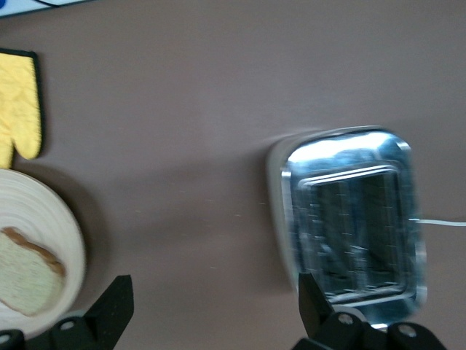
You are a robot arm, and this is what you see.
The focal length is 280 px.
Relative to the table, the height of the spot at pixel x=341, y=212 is 0.16 m.
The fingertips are 0.34 m off the table.
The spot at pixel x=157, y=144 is 0.00 m above the table.
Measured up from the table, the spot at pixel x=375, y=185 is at 0.16 m.
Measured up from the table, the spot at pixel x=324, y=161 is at 0.18 m.
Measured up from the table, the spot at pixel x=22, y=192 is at 0.02 m.
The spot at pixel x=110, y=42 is 0.00 m above the table.
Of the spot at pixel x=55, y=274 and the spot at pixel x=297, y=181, the spot at pixel x=55, y=274 is lower.
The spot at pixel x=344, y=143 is 0.18 m above the table.
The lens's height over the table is 0.50 m.
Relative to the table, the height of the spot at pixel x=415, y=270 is 0.17 m.
